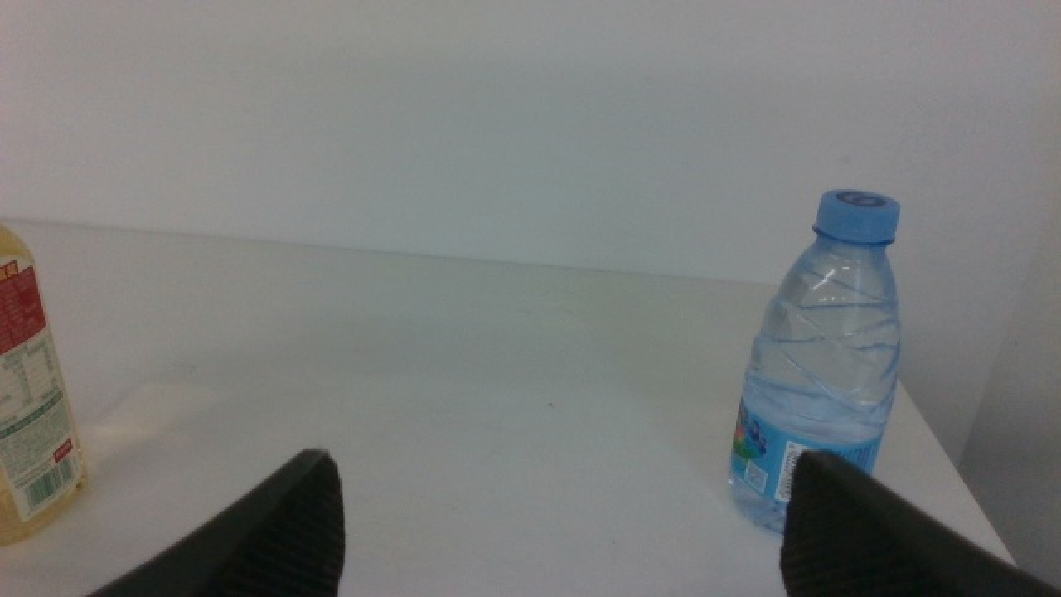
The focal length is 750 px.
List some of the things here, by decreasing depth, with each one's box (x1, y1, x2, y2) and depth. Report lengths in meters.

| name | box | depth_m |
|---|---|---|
| beige sauce bottle | [0, 226, 86, 544] | 0.337 |
| blue plastic water bottle | [729, 191, 900, 532] | 0.319 |

